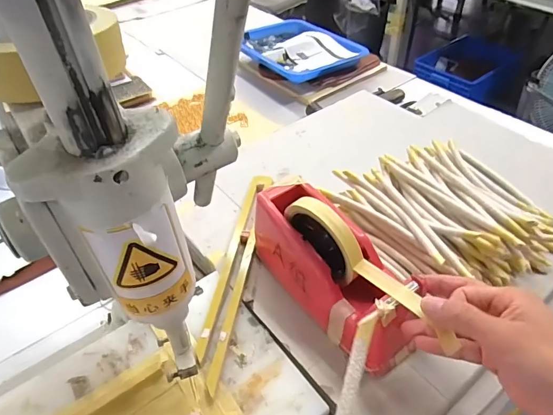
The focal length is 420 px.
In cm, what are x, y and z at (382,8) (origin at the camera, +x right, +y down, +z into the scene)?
(51.3, -96.8, 202.4)

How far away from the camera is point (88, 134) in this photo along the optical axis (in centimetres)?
20.3

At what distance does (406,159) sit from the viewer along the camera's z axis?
0.559 meters

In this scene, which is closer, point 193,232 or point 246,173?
point 193,232

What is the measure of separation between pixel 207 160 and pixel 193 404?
0.763 feet

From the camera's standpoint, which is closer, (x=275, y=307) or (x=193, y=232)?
(x=275, y=307)

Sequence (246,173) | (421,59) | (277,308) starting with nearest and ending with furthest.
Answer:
(277,308)
(246,173)
(421,59)

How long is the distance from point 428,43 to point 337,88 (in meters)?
1.632

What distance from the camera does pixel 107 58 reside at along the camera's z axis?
305 millimetres

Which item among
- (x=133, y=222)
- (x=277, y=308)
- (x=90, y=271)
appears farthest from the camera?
(x=277, y=308)

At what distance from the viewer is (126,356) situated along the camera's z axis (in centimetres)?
42.1

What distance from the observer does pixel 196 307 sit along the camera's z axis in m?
0.460

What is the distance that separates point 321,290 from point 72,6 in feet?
1.022

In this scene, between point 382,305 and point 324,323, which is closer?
point 382,305

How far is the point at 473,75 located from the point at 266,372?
2.072 m

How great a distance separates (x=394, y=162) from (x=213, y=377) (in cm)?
33.1

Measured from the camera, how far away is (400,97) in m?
0.832

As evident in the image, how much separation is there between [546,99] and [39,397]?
5.195 ft

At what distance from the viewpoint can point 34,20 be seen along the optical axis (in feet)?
0.534

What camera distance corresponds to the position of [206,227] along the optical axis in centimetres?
54.6

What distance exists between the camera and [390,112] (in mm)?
705

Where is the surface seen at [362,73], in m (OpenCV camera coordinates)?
(0.187, -0.290, 0.906)

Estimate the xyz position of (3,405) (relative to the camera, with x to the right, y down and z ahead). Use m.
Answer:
(-0.256, 0.186, 0.391)
